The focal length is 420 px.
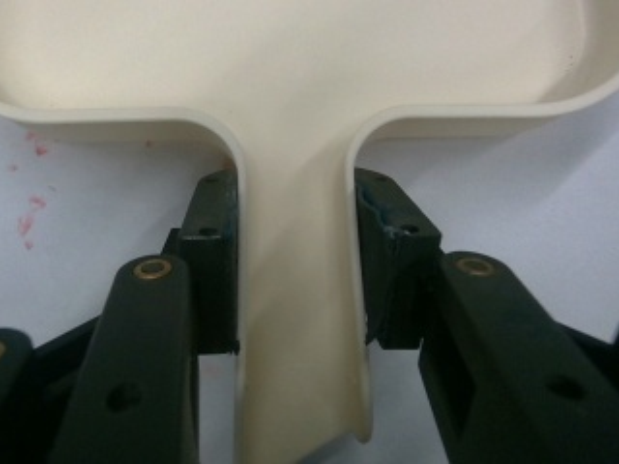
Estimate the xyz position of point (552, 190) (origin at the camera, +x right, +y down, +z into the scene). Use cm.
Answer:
(6.7, -1.2, 12.3)

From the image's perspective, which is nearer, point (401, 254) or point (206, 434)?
point (401, 254)

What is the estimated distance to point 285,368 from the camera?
0.10m

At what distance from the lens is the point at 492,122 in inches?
3.93

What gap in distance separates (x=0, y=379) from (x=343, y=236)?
0.07 metres

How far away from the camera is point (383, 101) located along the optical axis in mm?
111

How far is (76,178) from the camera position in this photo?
116 millimetres

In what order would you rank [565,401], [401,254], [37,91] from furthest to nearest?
[37,91], [401,254], [565,401]

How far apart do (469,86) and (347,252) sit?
0.06 meters

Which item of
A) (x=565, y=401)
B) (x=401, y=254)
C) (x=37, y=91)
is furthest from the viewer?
(x=37, y=91)

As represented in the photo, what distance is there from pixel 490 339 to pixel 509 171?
8.0 cm

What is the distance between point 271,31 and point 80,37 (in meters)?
0.05

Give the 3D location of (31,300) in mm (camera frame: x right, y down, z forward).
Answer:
(-80, 20, 113)

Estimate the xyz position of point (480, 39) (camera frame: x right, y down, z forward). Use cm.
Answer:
(4.4, -5.0, 11.4)

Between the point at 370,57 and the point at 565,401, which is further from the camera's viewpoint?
the point at 370,57

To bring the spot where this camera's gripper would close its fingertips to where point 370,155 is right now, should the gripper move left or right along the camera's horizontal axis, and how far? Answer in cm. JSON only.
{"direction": "right", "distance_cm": 2.1}

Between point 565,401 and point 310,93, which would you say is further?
point 310,93

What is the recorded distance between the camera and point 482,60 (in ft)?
0.37

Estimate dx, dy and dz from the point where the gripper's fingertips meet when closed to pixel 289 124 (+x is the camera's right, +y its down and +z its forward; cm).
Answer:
(0.0, -2.3, 0.0)

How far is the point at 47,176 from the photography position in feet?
0.38

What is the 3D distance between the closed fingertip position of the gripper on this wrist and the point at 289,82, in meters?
0.03

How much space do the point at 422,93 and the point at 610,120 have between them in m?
0.06

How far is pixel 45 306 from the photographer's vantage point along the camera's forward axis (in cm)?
11.3

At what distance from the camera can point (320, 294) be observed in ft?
0.33

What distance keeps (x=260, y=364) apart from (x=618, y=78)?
0.336ft

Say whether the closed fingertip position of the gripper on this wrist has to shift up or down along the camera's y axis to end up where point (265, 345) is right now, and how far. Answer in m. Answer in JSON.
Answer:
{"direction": "down", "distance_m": 0.031}

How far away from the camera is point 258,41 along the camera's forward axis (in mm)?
109
